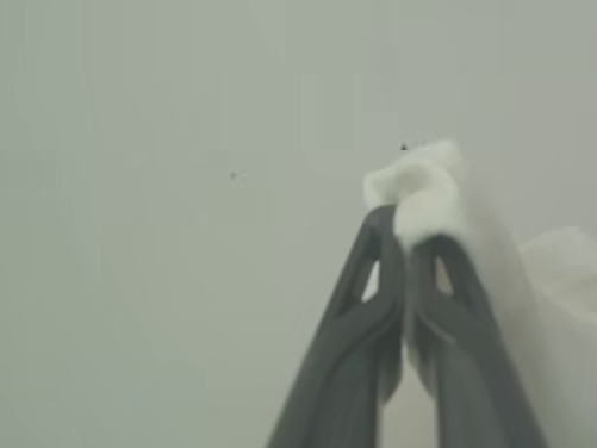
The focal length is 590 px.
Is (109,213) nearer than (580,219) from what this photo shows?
No

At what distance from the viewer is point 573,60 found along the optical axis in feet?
1.01

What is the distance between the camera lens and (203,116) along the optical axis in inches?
13.06

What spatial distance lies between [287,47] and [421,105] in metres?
0.08

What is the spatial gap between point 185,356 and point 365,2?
215mm

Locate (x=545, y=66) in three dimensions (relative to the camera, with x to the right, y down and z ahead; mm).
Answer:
(139, -90, 308)

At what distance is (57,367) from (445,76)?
25.8 cm

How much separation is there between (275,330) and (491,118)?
6.47 inches

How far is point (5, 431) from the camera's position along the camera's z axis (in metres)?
0.35

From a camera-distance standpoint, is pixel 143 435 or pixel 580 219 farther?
pixel 143 435

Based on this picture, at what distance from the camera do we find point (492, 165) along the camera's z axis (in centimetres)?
30.8

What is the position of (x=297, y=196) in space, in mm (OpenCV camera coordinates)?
(0, -16, 323)

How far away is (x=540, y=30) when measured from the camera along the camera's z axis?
0.31 metres

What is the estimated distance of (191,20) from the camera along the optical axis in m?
0.33

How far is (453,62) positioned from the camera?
31.1 centimetres

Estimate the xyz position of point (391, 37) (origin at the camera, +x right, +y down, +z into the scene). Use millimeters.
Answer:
(51, -104, 316)

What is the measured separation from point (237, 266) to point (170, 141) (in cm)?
7.6

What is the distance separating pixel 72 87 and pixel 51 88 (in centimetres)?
1.1

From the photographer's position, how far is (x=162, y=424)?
337 mm

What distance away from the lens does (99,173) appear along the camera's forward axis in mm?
341
